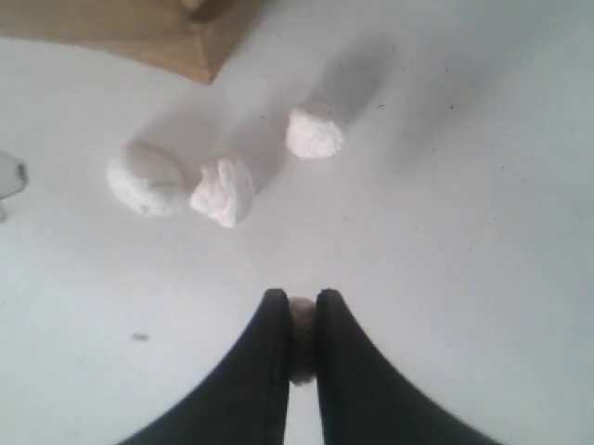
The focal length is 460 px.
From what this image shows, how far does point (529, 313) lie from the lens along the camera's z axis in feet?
0.630

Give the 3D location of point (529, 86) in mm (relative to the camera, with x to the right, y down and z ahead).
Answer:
(89, -44, 176)

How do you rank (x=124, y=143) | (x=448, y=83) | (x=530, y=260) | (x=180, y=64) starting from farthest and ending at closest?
(x=530, y=260) > (x=448, y=83) > (x=124, y=143) > (x=180, y=64)

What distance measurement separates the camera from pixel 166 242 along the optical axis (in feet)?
0.496

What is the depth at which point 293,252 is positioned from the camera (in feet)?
0.534

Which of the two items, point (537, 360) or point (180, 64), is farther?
point (537, 360)

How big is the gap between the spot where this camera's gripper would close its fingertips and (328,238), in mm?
50

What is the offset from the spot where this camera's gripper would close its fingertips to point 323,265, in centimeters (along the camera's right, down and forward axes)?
(0.8, -0.9, 4.7)

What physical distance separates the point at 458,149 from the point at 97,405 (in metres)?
0.156

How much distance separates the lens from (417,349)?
182mm

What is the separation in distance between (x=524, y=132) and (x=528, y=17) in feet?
0.139

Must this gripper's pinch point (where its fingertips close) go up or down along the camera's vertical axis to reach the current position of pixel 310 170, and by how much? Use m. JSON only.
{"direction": "up", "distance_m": 0.043}

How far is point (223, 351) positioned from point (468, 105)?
4.99 inches

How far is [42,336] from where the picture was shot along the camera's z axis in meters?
0.147

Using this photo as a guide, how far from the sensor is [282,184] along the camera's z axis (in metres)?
0.158

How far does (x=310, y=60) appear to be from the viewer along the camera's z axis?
0.503ft

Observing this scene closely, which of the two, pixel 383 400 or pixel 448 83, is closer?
pixel 383 400

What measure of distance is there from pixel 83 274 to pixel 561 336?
0.191m

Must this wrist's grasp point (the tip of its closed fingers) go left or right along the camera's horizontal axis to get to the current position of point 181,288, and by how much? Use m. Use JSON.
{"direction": "left", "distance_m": 0.040}

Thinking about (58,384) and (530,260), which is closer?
(58,384)

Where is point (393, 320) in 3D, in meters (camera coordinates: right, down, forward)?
(0.038, 0.046, 0.177)

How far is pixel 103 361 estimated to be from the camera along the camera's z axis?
153mm

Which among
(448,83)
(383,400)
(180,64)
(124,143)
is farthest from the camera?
(448,83)

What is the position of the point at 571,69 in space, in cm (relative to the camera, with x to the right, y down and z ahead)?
(10.7, -5.1, 18.0)

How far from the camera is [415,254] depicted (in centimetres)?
17.5

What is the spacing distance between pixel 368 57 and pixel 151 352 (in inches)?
4.93
